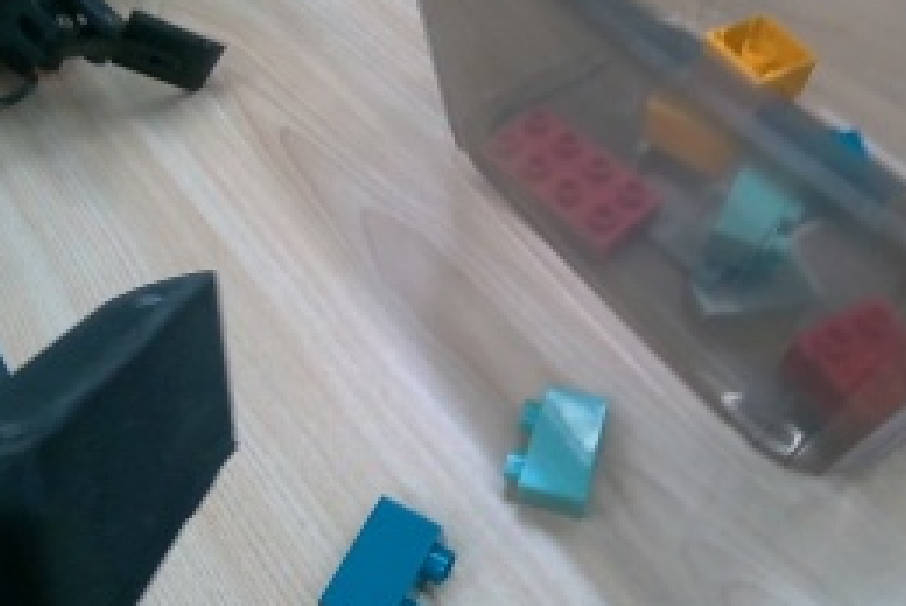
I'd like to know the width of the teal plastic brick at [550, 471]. ~19 millimetres
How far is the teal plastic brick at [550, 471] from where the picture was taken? ~210 millimetres
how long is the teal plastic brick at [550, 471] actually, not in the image ~33 millimetres
